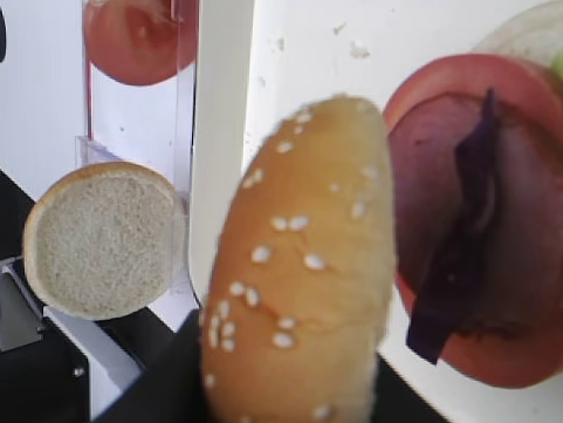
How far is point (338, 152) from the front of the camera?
0.261 ft

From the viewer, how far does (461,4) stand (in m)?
0.18

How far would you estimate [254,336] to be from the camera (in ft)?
0.25

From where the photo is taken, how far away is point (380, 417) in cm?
7.9

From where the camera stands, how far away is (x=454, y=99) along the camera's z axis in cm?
15.0

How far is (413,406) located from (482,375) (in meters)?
0.10

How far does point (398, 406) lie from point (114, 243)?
0.25 meters

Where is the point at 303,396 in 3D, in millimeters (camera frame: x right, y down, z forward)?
(3, 23, 72)

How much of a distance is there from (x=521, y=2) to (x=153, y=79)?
0.17 m

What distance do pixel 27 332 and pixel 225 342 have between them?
68.85 inches

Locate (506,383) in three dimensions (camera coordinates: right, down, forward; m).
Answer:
(0.063, 0.048, 0.165)

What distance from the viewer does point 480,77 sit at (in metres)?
0.15

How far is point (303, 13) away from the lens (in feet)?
0.78

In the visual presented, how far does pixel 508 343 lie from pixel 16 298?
68.43 inches

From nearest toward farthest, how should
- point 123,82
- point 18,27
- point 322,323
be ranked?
point 322,323
point 123,82
point 18,27

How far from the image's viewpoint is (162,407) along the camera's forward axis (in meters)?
0.08

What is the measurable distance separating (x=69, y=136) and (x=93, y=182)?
0.19 meters

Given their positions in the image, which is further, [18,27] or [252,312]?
[18,27]

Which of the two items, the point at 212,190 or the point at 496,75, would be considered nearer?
the point at 496,75

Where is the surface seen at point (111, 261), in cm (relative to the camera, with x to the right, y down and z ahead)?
(-9.1, 2.7, 30.7)

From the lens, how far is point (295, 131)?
0.275 feet

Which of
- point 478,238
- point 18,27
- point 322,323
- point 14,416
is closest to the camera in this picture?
point 322,323
